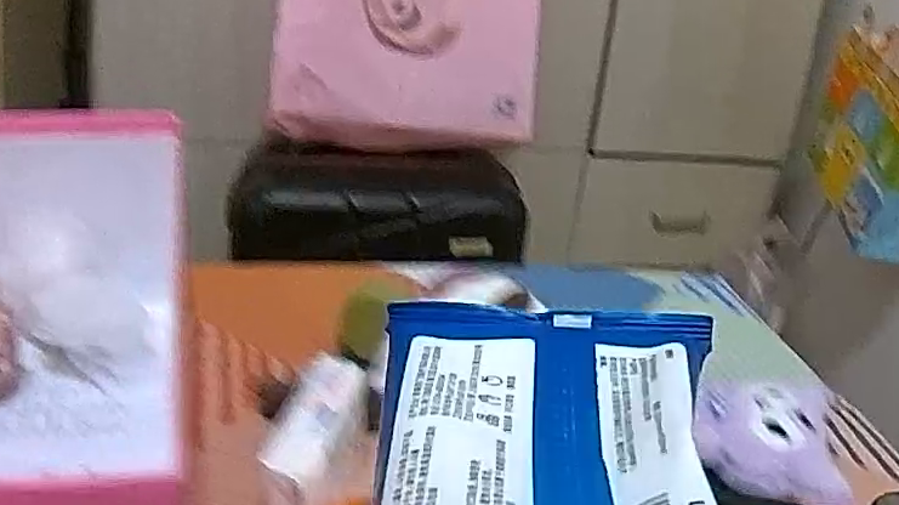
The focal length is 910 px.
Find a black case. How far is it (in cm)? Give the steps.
Location: (299, 200)
Opposite edges: (229, 200), (523, 203)
Apparent size = sqrt((523 - 229)^2 + (203 - 200)^2) = 294 px
True size: about 34.7 cm
Distance = focal length * true size / apparent size = 910 * 34.7 / 294 = 107.4 cm
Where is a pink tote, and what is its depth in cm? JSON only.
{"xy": [407, 37], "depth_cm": 102.2}
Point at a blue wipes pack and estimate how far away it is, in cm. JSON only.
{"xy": [541, 481], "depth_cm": 15.8}
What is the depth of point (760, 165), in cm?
141.9
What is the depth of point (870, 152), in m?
1.04
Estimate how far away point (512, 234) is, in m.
1.08
